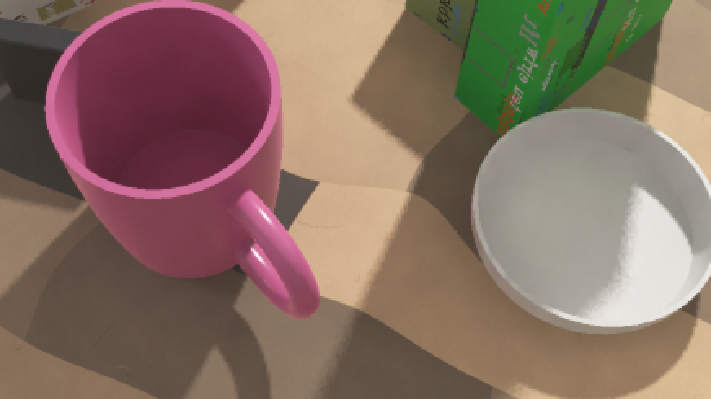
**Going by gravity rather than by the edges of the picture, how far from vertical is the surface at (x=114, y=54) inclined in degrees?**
1 deg

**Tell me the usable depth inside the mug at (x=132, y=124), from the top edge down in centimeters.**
7 centimetres

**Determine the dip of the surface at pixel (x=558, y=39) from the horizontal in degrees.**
90 deg

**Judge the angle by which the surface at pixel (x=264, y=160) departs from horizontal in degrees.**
89 deg

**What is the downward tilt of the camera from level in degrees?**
63 deg

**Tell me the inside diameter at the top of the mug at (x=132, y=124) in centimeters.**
7 centimetres

